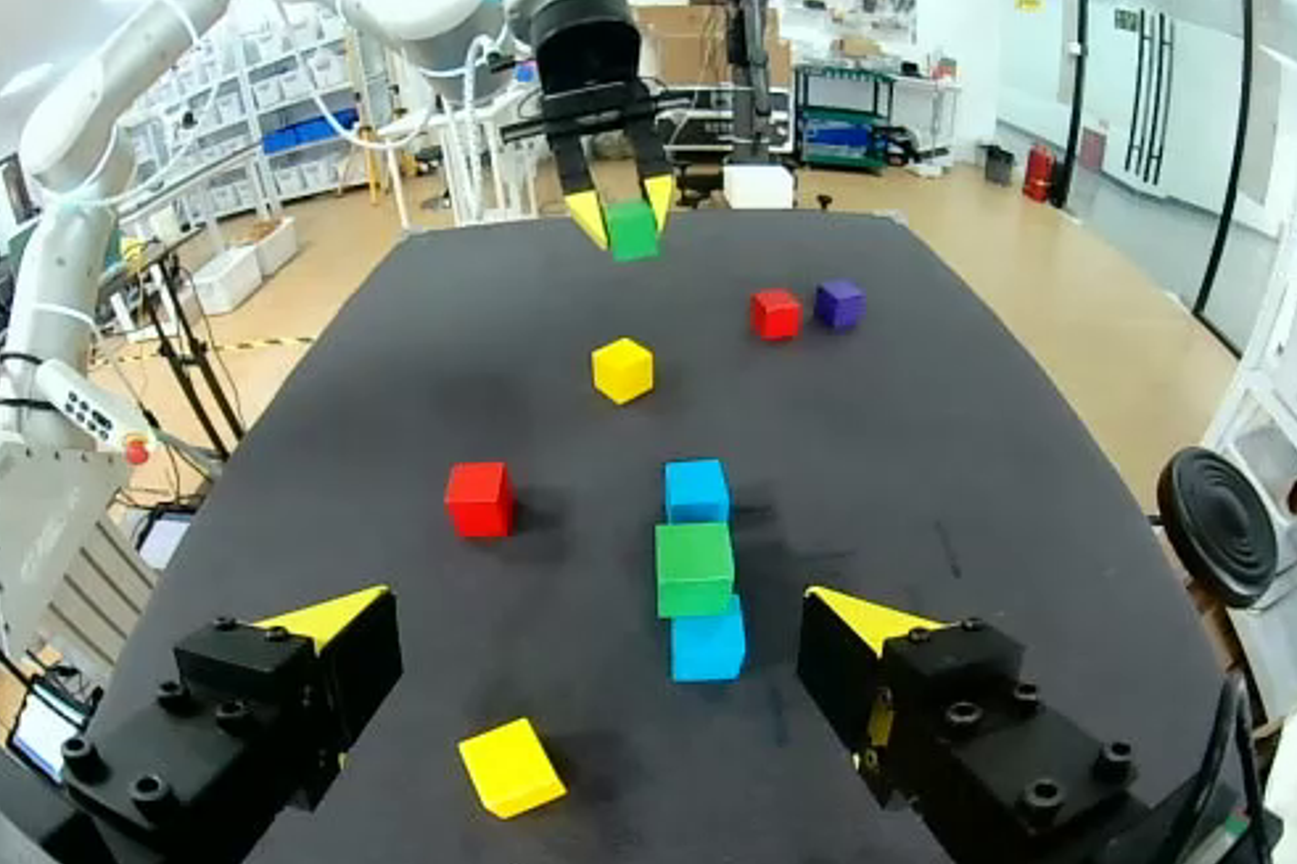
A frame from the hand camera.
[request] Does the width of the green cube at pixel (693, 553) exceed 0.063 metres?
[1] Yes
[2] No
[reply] 2
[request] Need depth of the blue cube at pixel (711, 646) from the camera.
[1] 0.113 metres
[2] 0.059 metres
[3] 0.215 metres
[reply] 3
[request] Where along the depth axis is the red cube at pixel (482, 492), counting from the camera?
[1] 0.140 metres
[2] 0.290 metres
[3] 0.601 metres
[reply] 2
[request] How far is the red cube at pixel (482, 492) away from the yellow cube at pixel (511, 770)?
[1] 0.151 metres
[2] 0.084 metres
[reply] 1
